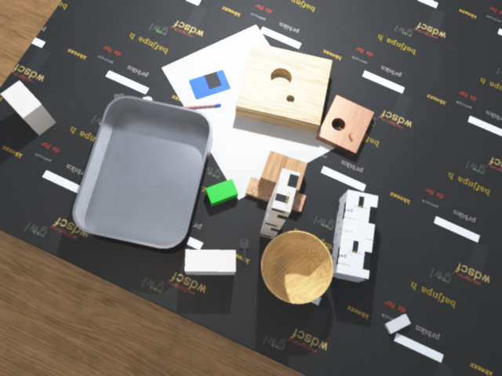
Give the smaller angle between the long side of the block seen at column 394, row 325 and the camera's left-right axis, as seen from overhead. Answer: 25 deg.
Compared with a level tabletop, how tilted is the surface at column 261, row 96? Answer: 0 deg.
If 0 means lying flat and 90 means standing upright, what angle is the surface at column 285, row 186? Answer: 0 deg.
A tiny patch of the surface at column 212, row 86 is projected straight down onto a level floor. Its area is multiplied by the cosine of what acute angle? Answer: 0 deg.
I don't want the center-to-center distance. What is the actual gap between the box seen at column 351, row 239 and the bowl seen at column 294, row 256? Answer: 0.8 centimetres.
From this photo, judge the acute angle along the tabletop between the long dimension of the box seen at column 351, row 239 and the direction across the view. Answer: 79 deg.
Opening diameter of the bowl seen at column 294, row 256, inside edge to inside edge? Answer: 13.5 centimetres.
